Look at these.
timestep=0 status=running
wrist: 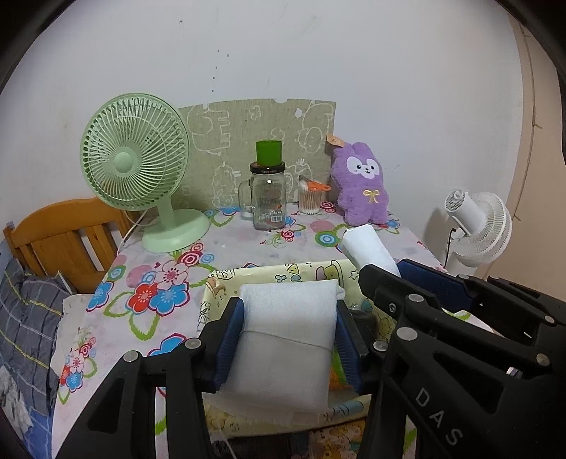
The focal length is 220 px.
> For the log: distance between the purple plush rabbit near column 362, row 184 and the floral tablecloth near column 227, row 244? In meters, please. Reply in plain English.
roughly 0.331 m
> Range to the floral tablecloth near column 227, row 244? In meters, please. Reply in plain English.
Its depth is about 0.434 m.
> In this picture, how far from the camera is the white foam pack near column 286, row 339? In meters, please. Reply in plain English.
Somewhere near 0.091 m.
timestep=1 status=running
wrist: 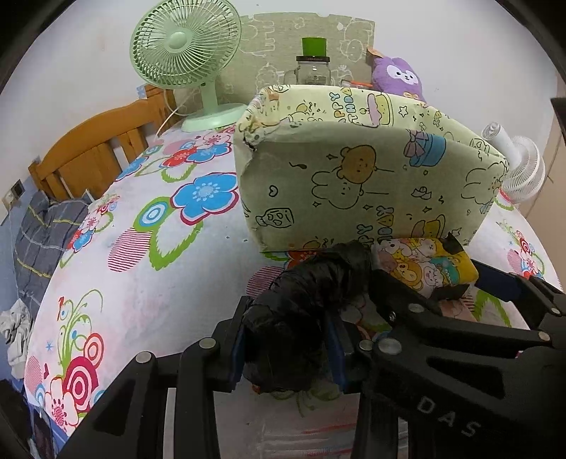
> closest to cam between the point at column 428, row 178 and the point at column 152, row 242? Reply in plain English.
It's the point at column 428, row 178.
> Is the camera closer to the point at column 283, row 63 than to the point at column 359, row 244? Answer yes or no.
no
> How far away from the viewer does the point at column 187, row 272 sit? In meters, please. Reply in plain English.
The point at column 187, row 272 sits about 0.159 m away.
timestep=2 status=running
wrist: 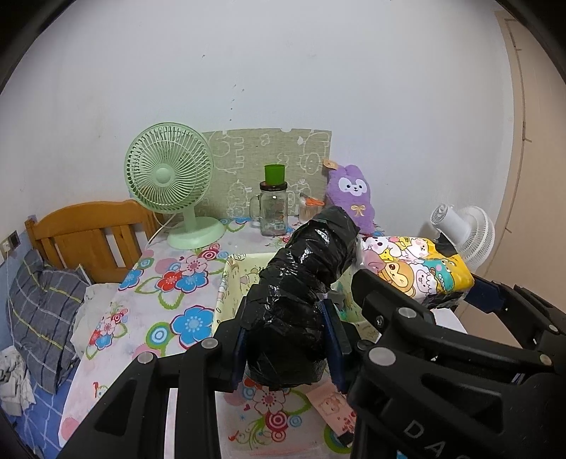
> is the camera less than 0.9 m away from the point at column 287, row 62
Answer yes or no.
yes
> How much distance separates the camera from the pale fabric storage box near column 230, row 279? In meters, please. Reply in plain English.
Somewhere near 0.307 m.
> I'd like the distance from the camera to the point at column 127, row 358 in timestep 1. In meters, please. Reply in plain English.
About 0.110 m from the camera.
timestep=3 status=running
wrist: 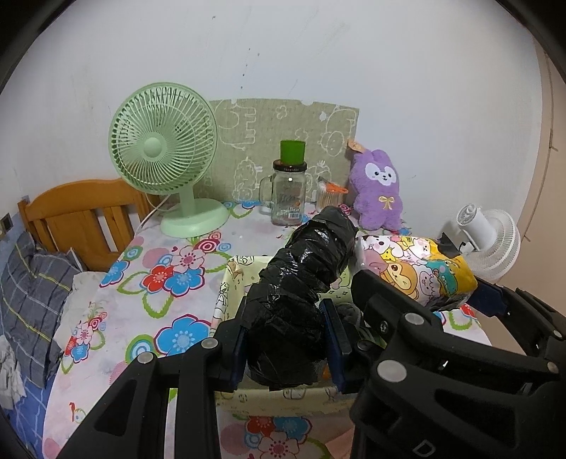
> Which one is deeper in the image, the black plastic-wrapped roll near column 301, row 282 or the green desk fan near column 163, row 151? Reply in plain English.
The green desk fan.
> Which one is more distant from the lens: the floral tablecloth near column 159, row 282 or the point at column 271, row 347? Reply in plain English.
The floral tablecloth near column 159, row 282 is the farther one.
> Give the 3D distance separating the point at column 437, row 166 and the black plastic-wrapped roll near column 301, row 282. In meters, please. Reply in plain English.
Approximately 0.734 m.
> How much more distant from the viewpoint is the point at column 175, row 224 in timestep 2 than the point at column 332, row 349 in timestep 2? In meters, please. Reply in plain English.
By about 0.578 m.
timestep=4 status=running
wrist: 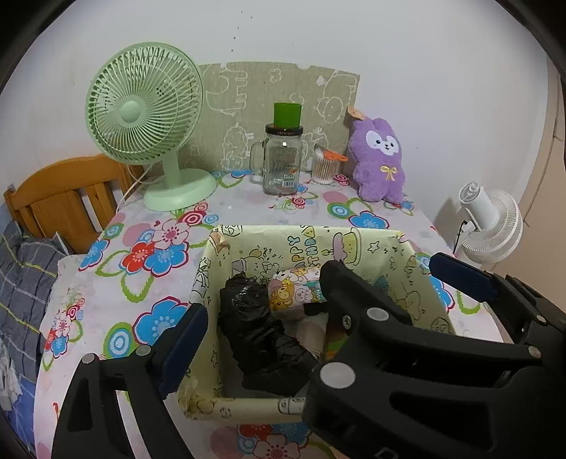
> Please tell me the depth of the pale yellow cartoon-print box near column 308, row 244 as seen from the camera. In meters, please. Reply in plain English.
About 0.208 m.
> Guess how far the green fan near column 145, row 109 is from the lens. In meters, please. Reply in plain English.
The green fan near column 145, row 109 sits about 0.217 m away.
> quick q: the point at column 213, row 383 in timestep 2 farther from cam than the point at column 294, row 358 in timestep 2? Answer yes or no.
no
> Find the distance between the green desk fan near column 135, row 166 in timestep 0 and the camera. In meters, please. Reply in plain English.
It's roughly 0.264 m from the lens.
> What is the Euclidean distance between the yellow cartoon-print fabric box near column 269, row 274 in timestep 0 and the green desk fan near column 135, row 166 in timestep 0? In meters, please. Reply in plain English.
approx 0.271 m
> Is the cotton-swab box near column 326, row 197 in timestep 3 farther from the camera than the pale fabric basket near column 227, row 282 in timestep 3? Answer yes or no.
yes
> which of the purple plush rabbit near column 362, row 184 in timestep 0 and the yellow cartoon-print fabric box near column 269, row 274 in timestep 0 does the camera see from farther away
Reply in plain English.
The purple plush rabbit is farther.
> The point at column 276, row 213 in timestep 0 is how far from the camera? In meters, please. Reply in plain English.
The depth is 0.451 m.
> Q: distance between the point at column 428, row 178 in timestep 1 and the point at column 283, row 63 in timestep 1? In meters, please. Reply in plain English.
That's roughly 0.549 m.
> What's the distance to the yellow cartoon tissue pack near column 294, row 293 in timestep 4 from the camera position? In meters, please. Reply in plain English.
Close to 0.186 m.
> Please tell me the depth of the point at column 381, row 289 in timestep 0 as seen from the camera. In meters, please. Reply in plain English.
Looks like 0.101 m.
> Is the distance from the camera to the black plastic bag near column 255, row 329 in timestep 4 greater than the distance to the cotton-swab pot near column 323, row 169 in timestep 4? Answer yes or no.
no
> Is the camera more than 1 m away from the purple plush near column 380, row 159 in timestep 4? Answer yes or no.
no
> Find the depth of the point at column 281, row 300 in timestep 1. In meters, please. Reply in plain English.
Its depth is about 0.086 m.
